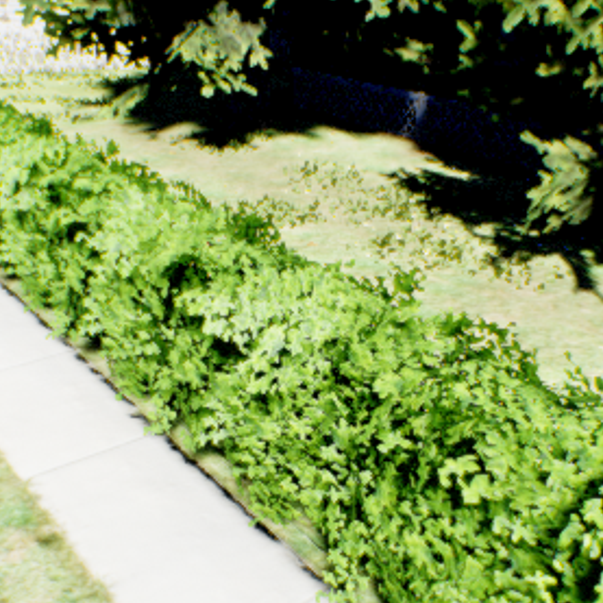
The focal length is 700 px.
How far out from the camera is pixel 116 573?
4.38 meters

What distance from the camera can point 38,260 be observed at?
768cm

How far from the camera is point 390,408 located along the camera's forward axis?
148 inches

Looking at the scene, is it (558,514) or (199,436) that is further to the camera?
(199,436)

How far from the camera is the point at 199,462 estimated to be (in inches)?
217

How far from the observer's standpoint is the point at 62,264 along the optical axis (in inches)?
263

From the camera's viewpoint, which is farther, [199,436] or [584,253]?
[584,253]

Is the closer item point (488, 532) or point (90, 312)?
point (488, 532)

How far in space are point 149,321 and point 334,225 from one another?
260 inches

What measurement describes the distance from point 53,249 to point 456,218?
24.1 feet

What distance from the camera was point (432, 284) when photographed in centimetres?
949

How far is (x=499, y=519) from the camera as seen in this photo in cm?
299

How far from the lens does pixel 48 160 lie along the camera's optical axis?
22.7 ft

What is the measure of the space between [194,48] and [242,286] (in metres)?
10.8

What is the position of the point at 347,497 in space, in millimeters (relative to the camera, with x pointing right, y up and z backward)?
(277, -1195, -4056)

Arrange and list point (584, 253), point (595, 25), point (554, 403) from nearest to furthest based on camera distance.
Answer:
1. point (554, 403)
2. point (595, 25)
3. point (584, 253)

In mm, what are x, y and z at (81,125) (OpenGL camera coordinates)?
(-5341, 4127, -17795)

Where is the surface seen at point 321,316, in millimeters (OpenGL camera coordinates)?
(121, -121, -4231)

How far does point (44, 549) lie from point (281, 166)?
37.5ft

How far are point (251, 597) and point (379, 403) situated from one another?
164cm

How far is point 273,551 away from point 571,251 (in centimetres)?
811

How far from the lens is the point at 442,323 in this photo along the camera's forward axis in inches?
167

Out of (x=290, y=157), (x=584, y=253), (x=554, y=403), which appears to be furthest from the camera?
(x=290, y=157)
